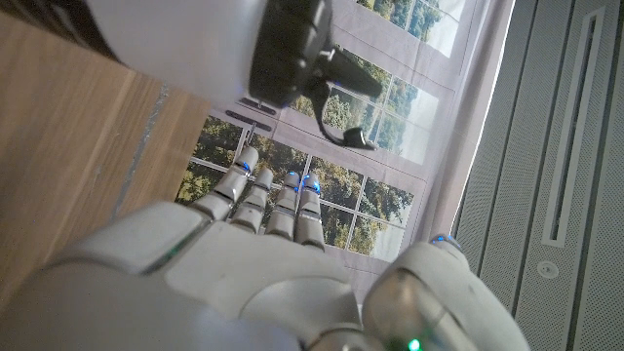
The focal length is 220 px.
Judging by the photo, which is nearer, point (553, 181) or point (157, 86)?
point (157, 86)

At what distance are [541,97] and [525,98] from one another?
7.5 centimetres

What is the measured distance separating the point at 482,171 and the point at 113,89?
5.846 feet

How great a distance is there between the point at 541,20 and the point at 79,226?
2371 mm

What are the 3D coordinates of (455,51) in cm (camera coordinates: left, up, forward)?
(-51.3, 44.7, 79.9)

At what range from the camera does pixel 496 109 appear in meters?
1.48

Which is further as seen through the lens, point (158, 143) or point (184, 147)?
point (184, 147)

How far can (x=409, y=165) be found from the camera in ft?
2.50

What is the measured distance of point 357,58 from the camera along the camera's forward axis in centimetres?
69.9

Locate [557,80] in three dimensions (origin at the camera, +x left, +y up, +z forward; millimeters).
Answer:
(-1436, 565, 1298)

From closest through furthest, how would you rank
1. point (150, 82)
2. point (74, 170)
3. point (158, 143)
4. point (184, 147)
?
point (74, 170), point (150, 82), point (158, 143), point (184, 147)

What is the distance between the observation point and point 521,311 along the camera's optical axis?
1062 millimetres

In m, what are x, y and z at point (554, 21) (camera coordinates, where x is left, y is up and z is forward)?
(-1.522, 0.952, 1.395)

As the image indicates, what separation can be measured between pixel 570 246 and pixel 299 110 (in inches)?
52.50

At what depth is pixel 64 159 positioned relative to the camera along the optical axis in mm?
199

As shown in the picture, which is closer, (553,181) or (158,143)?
(158,143)

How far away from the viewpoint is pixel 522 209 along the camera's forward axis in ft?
3.93

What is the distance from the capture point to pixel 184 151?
507 mm

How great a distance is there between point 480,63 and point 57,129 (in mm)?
1124

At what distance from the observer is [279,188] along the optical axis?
638 millimetres

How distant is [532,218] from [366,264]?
41.64 inches

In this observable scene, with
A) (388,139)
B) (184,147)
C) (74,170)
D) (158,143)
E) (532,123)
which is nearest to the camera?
(74,170)

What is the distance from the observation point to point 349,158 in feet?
2.30
